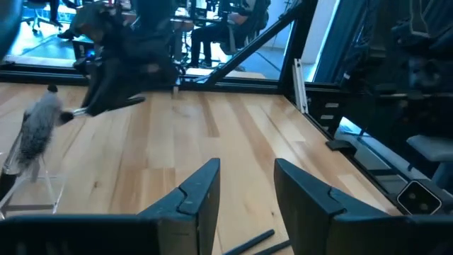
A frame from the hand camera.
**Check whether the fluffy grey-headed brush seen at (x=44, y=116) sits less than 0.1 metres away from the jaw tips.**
No

